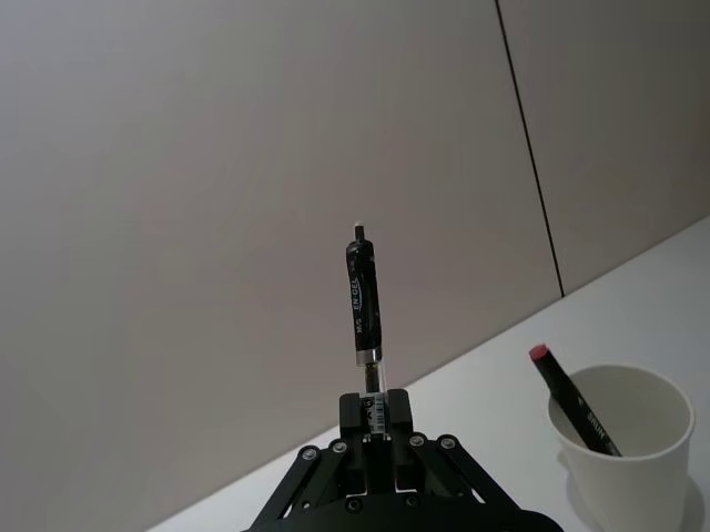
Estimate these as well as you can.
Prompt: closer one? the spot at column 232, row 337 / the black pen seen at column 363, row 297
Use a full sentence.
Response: Of the spot at column 232, row 337 and the black pen seen at column 363, row 297, the shallower in depth is the black pen seen at column 363, row 297.

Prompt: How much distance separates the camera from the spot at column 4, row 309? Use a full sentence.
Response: Relative to the camera, the spot at column 4, row 309 sits at a depth of 0.385 metres.

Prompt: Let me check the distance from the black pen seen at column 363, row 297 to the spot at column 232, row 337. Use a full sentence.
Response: A string stretched from the black pen seen at column 363, row 297 to the spot at column 232, row 337 would measure 0.331 metres.

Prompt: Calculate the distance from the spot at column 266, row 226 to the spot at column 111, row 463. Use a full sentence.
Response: The 3D distance between the spot at column 266, row 226 and the spot at column 111, row 463 comes to 0.298 metres.

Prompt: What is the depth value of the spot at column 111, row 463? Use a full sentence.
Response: Relative to the camera, the spot at column 111, row 463 sits at a depth of 0.454 metres.

